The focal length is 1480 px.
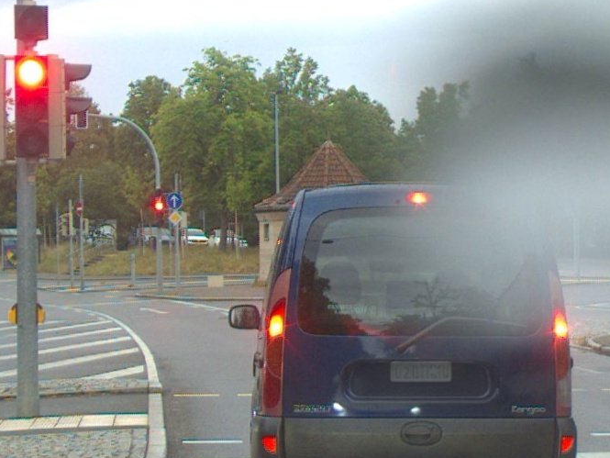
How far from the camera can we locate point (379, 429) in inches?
274

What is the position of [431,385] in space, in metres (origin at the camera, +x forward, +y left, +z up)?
(6.97, -0.60, -0.70)

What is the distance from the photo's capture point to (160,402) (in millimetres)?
14969

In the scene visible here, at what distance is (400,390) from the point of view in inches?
275

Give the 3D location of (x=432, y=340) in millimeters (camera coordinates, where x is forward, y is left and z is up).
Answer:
(6937, -598, -499)

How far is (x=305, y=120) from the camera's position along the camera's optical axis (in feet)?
261

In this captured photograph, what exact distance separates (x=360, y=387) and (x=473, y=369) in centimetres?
55

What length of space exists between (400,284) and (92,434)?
17.5 feet

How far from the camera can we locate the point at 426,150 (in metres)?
79.4

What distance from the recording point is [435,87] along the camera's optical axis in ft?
257

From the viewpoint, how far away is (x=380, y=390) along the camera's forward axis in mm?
6942

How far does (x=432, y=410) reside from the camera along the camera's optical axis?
693 cm

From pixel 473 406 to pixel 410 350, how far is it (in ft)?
1.30

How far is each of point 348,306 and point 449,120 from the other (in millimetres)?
72266

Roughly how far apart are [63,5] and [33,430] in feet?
12.5

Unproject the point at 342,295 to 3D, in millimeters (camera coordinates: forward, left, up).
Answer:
(7409, -188, -314)

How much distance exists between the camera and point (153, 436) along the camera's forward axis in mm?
11525

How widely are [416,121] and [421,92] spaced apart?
5.49 ft
